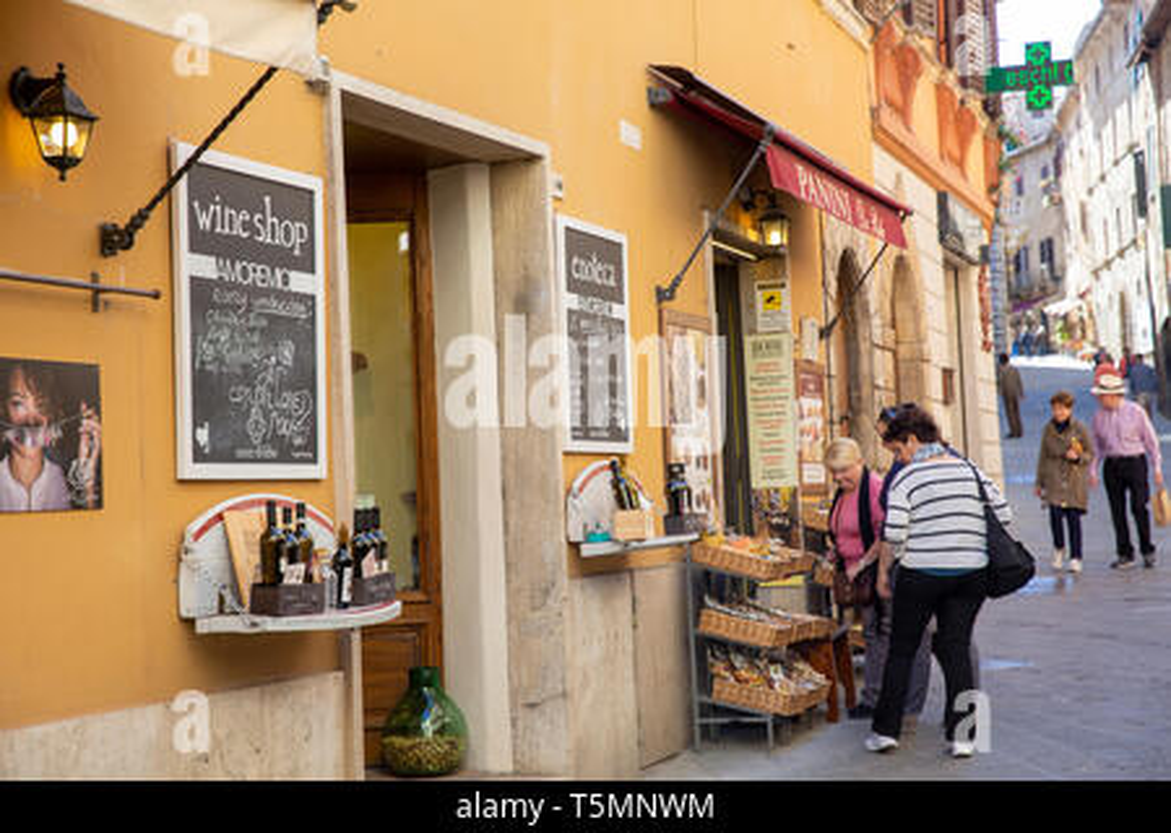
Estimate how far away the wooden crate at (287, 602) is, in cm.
471.5
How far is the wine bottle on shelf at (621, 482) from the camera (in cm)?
735.5
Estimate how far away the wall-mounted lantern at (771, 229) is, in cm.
1007.0
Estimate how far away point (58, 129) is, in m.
4.262
